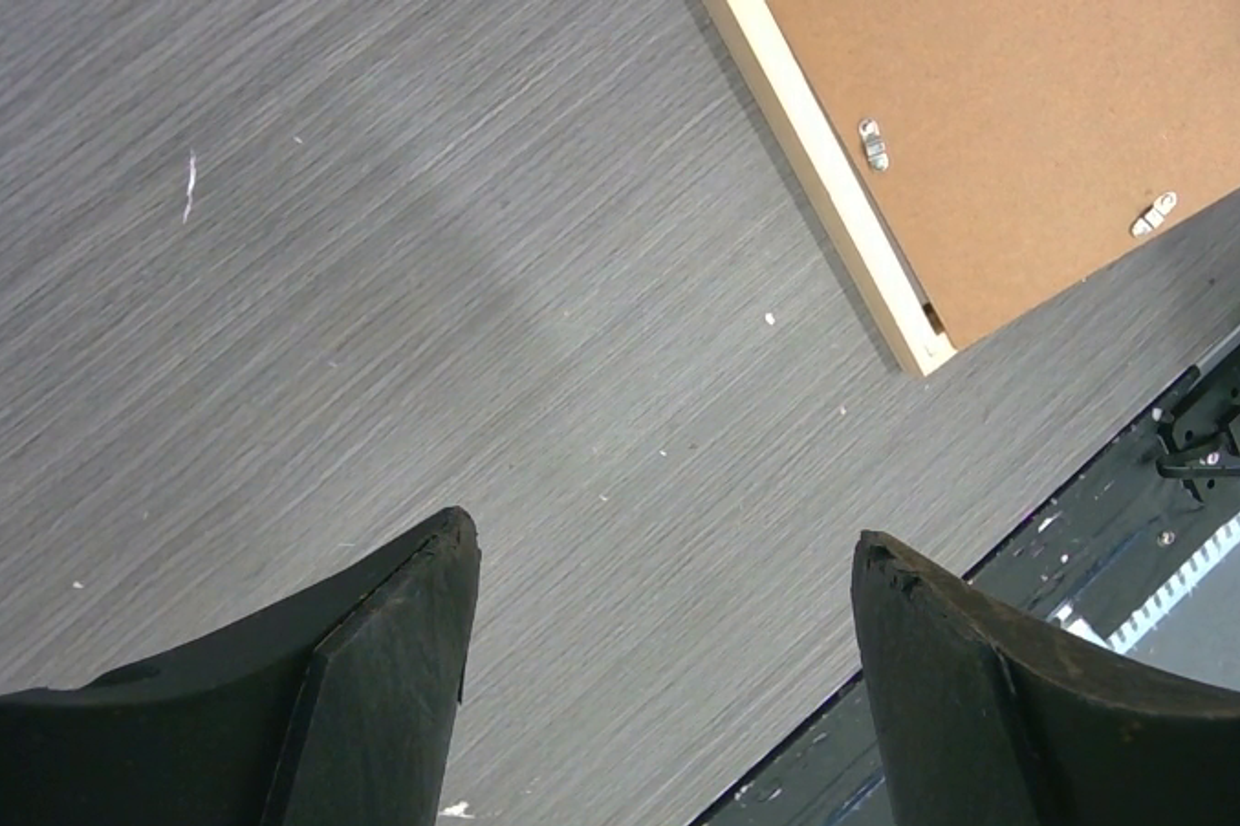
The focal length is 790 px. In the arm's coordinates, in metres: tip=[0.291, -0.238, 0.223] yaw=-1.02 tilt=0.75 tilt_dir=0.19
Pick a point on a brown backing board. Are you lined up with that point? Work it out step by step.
Brown backing board: at (1065, 108)
Where the gripper would land if lowered straight down: (522, 399)
Gap right in the picture ≈ 0.245 m
Gap up in the picture ≈ 0.132 m
Picture right, in the arm's axes = (cos(yaw), sin(yaw)) = (cos(-1.02), sin(-1.02)) = (0.523, -0.852)
Picture up, in the arm's axes = (-sin(yaw), cos(yaw)) = (0.852, 0.523)
Move = gap right · picture right + gap up · picture up = 0.245 · (0.523, -0.852) + 0.132 · (0.852, 0.523) = (0.241, -0.140) m
New position = tip + move = (0.291, -0.238) + (0.241, -0.140) = (0.532, -0.378) m
Length of the move = √(0.241² + (-0.140)²) = 0.279 m
Lined up (within 0.02 m)? 0.279 ≥ 0.02, so no
